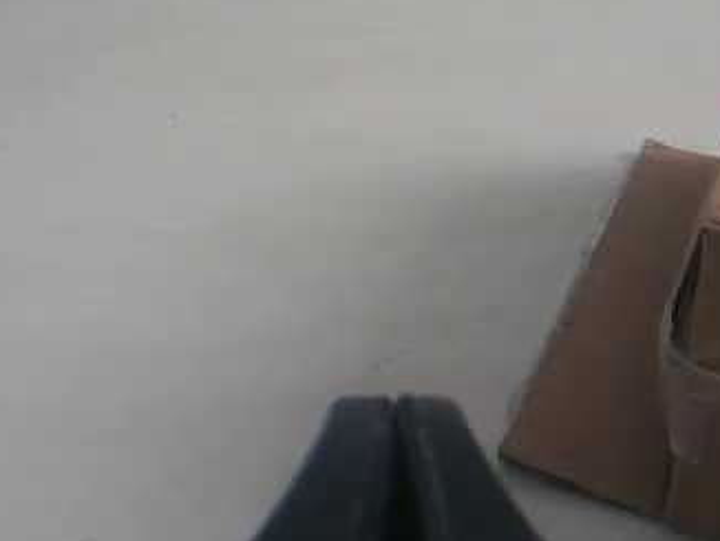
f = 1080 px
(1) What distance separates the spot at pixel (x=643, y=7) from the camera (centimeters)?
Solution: about 57.9cm
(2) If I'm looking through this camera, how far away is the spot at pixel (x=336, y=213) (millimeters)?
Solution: about 458mm
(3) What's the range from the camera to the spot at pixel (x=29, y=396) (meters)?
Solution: about 0.392m
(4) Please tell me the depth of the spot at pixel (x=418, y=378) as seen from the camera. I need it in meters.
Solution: about 0.380m
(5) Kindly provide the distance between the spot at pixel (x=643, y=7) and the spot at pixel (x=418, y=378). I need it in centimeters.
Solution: about 30.0cm
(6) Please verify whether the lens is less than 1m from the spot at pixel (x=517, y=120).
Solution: yes
